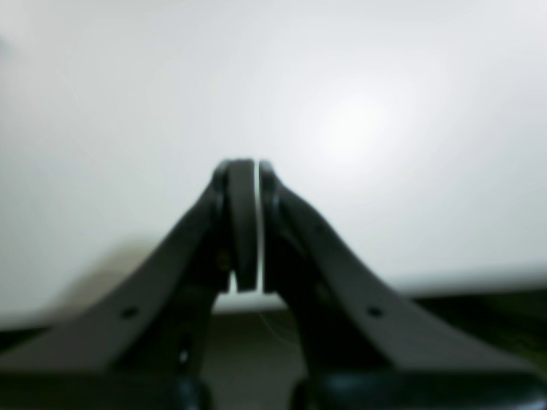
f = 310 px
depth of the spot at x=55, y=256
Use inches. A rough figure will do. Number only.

6

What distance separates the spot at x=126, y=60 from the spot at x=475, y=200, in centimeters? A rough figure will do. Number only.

24

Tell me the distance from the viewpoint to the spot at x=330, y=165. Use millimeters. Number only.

193

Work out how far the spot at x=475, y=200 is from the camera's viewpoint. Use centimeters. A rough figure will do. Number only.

22

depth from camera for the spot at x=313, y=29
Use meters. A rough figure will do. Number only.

0.20

